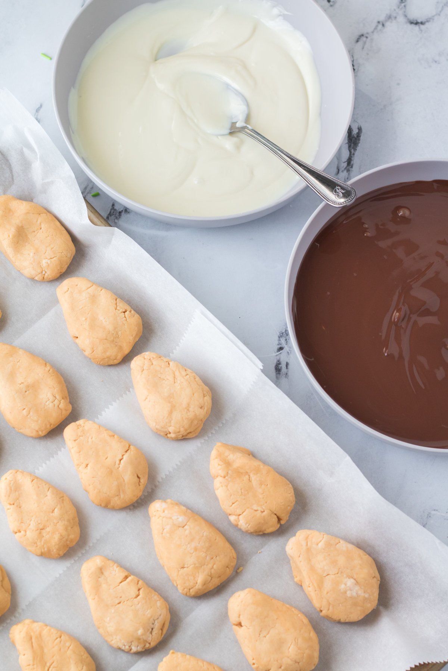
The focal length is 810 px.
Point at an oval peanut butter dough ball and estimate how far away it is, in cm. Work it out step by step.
Pixel: (190, 548)
Edges: (154, 501), (217, 585)
Size in the image = sqrt((217 - 154)^2 + (585 - 501)^2) = 105 px
True size ≈ 6.8 cm
Depth = focal length * true size / size in the image = 810 * 6.8 / 105 = 52.5 cm
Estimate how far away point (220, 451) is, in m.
0.531
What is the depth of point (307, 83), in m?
0.586
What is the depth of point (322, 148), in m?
0.568
